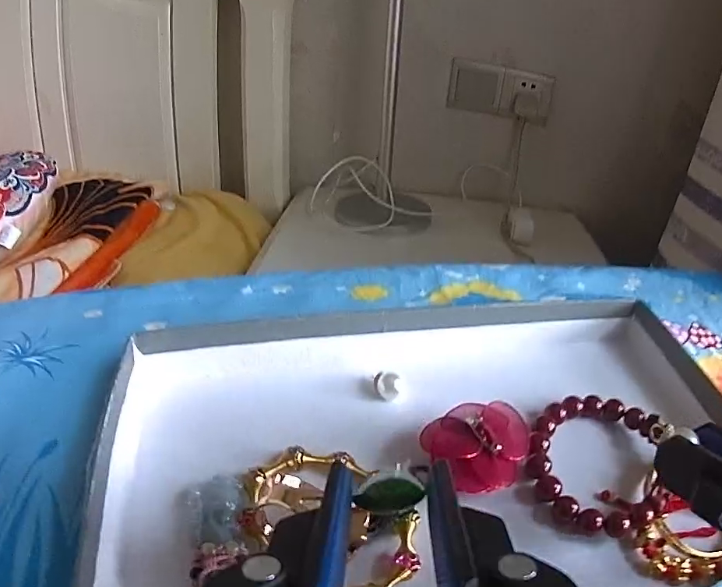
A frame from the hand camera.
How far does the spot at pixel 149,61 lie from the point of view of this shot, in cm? 69.8 cm.
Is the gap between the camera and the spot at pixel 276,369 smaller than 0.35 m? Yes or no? Yes.
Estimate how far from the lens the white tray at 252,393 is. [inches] 8.4 in.
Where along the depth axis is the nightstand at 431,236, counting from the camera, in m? 0.691 m.
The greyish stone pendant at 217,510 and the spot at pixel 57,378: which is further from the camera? The spot at pixel 57,378.
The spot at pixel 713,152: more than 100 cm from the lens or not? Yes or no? No.
